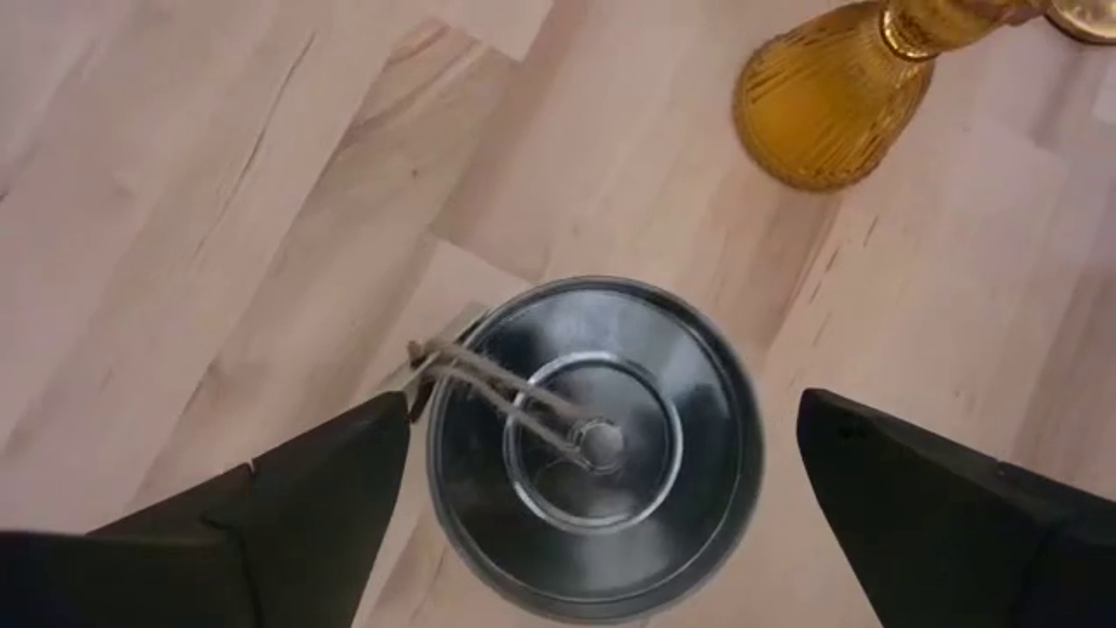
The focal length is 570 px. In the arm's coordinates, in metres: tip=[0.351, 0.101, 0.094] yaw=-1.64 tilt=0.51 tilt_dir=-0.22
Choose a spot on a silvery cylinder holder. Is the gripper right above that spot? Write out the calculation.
Silvery cylinder holder: pixel (593, 443)
Going straight down, the gripper lands at: (594, 412)
Offset right in the image ≈ -0.001 m
Offset up in the image ≈ -0.007 m
Image right, in the arm's axes = (cos(yaw), sin(yaw)) = (cos(-1.64), sin(-1.64)) = (-0.069, -0.998)
Image up, in the arm's axes = (-sin(yaw), cos(yaw)) = (0.998, -0.069)
Move = offset right * image right + offset up * image up = -0.001 * (-0.069, -0.998) + (-0.007) * (0.998, -0.069) = (-0.007, 0.001) m
New position = tip + move = (0.351, 0.101) + (-0.007, 0.001) = (0.344, 0.102) m
Length of the move = sqrt((-0.007)^2 + 0.001^2) = 0.007 m
Lined up (within 0.02 m)? 0.007 < 0.02, so yes
